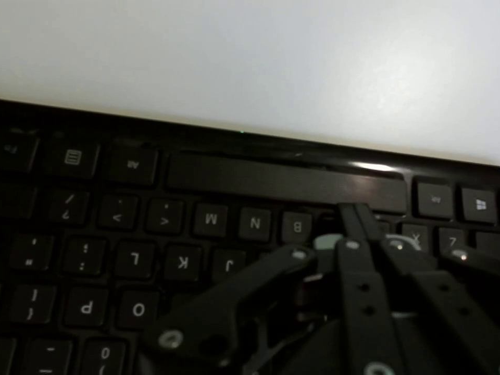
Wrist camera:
Question: Left or right: which direction should I push the keyboard at (113,210) to widen its gap from the photo's centre line?
Answer: left

Question: If this photo were flipped left-to-right, on which side would the keyboard at (113,210) appear, left or right?
Answer: right

